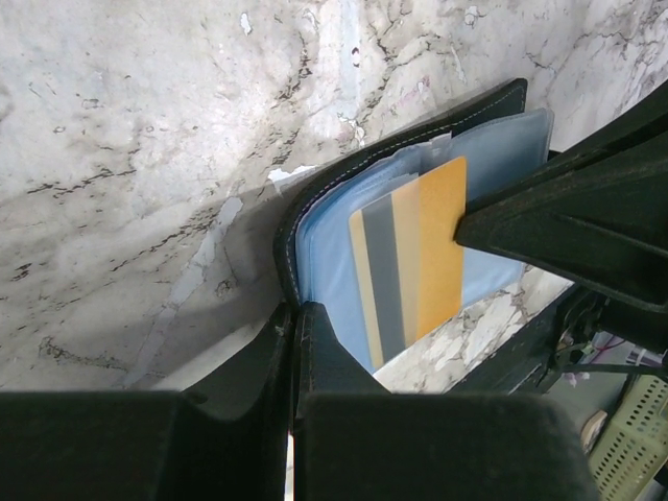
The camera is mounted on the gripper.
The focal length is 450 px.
Report the depth difference of the spot at (400, 207) with respect to the spot at (254, 241). Measure in centimeters. Answer in JSON.
Answer:
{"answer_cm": 2.6}
Report the depth difference of the spot at (477, 145) with respect to the spot at (207, 310). Measure in centimeters. Answer in JSON.
Answer:
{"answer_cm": 4.3}
Report the depth difference of the spot at (483, 99) with respect to the spot at (44, 440). Measure in centimeters. Answer in JSON.
Answer:
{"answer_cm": 16.1}
What's the range from the camera to the spot at (299, 338) (centimeters)? Answer in JSON.
Answer:
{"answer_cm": 11.1}
Could you tell me how far apart the spot at (483, 99) and the spot at (44, 440) really are (centimeters)? Answer in JSON.
Answer:
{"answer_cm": 19.7}
Estimate, in the real 3D scene, the distance from the spot at (254, 241) to the spot at (400, 207). Measure in centimeters. Answer in JSON.
Answer:
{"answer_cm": 5.7}
